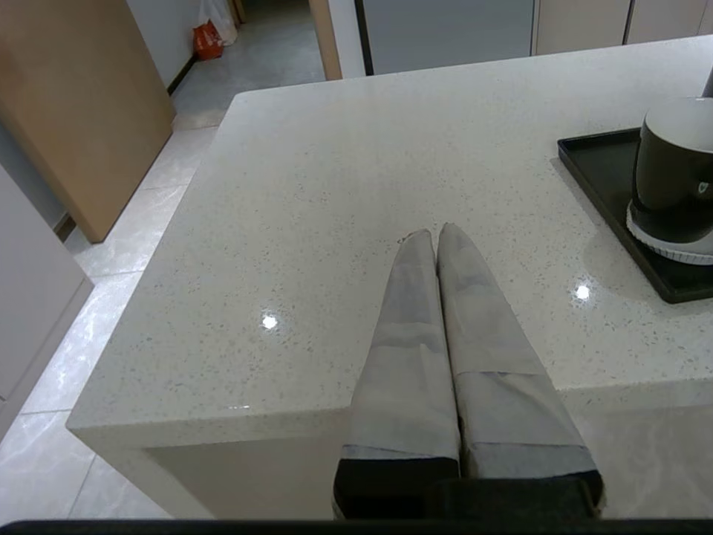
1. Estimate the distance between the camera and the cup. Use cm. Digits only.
33.7
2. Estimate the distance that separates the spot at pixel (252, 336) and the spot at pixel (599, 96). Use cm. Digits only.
54.0
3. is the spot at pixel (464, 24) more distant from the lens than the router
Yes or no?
Not found
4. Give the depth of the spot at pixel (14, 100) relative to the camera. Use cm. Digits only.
167.8
